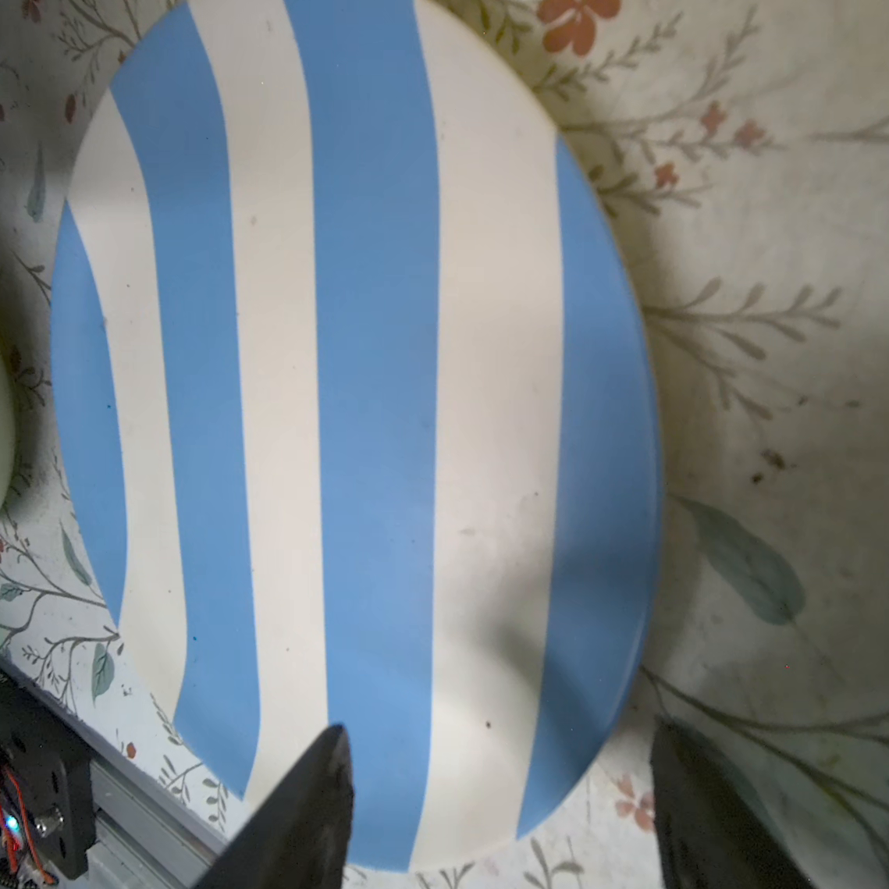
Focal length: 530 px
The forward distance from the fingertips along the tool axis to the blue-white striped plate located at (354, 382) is 6cm.
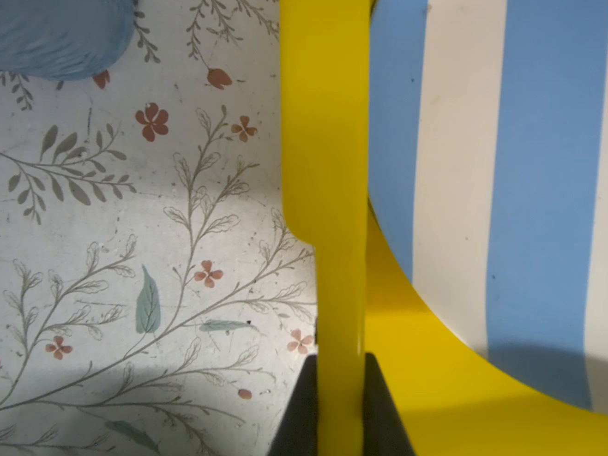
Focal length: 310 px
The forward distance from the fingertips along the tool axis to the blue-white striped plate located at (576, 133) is 6cm.
